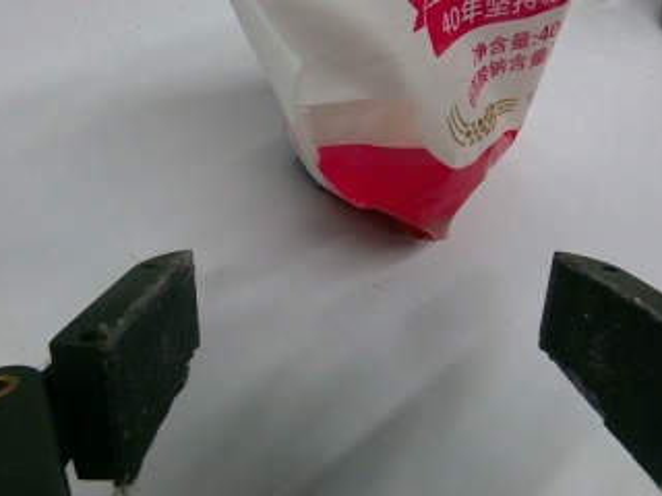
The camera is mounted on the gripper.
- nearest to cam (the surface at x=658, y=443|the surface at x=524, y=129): surface at x=658, y=443
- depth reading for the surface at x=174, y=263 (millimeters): 89
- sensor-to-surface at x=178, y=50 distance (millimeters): 215
